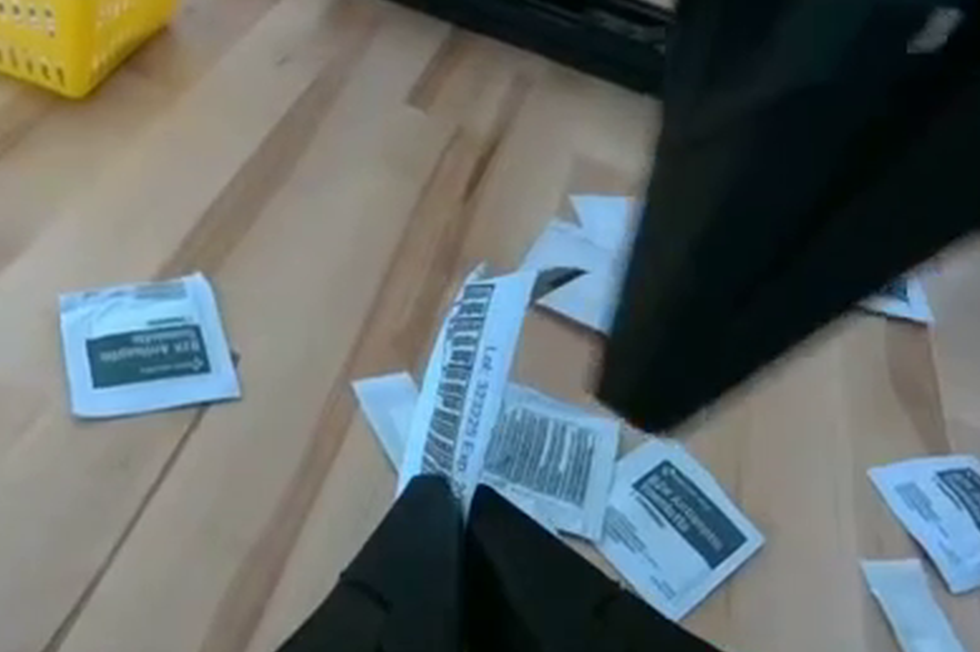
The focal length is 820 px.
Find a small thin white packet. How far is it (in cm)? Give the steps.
Position in the image: (681, 539)
Edge pixels: (616, 471), (719, 582)
Size in pixels = sqrt((719 - 616)**2 + (582 - 471)**2) = 151 px
True size ~ 4.7 cm
Distance = focal length * true size / size in pixels = 820 * 4.7 / 151 = 25.5 cm
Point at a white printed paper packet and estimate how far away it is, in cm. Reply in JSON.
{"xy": [945, 497], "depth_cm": 29.8}
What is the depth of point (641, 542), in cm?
25.9
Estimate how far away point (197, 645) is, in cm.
21.2
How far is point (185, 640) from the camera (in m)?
0.212
